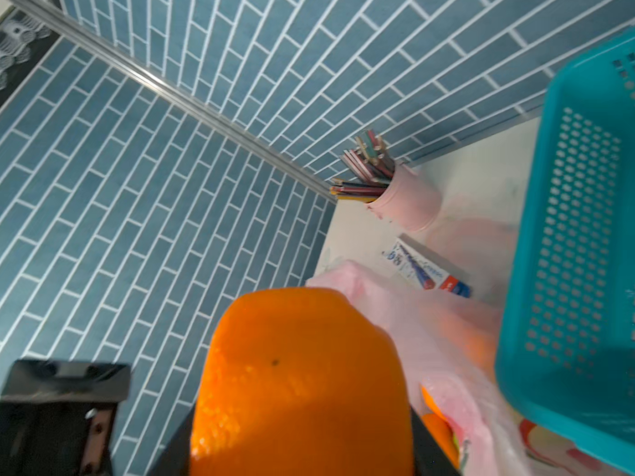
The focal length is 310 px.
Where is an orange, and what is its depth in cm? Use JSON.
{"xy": [304, 399], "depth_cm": 6.2}
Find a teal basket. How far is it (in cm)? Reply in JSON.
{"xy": [611, 355], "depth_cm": 28.5}
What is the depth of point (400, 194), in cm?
53.4
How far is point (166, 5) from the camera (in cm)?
60.0
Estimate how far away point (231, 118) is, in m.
0.869
